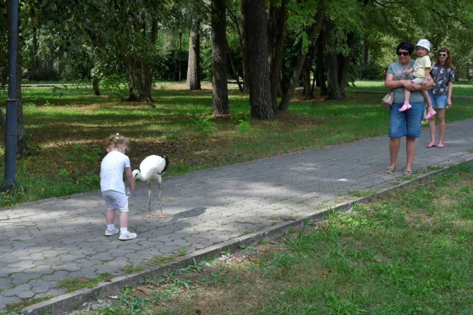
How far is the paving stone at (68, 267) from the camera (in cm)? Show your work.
Opposite edges: (53, 267), (80, 267)
True size ~ 24.3 cm
Size in pixels = 80 - 53 = 27 px
Focal length ~ 540 px
Depth = focal length * true size / size in pixels = 540 * 24.3 / 27 = 486.0 cm
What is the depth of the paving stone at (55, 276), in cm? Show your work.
Opposite edges: (41, 277), (68, 274)
True size ~ 23.0 cm
Size in pixels = sqrt((68 - 41)**2 + (277 - 274)**2) = 27 px
Depth = focal length * true size / size in pixels = 540 * 23.0 / 27 = 460.0 cm
